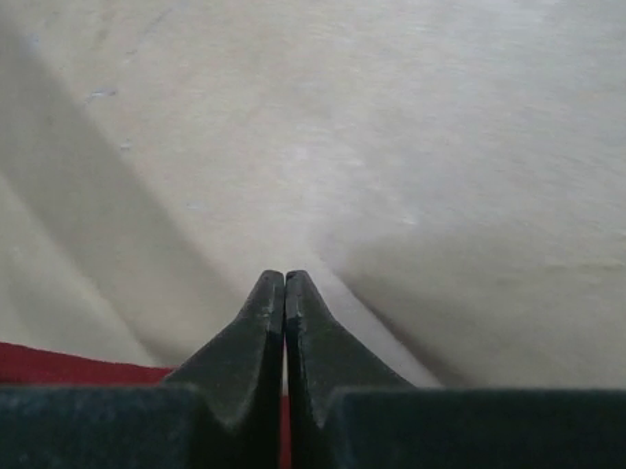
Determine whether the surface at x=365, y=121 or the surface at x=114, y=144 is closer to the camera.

the surface at x=365, y=121

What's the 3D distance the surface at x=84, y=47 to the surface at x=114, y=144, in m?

0.038 m

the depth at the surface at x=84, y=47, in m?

0.211 m

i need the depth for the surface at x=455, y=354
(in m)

0.146 m

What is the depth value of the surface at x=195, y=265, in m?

0.196 m

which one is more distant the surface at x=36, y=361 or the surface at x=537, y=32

the surface at x=36, y=361

